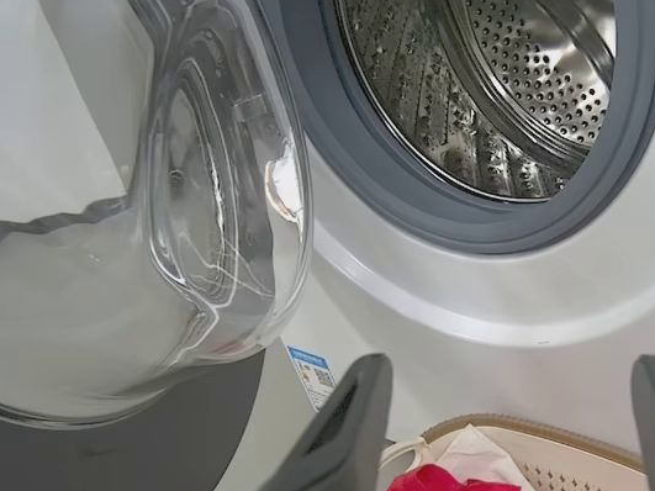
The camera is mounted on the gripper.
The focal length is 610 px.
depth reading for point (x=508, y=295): 0.50 m
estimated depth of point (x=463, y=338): 0.54 m
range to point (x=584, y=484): 0.49 m
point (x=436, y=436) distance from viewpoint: 0.55 m
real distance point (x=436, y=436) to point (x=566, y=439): 0.12 m
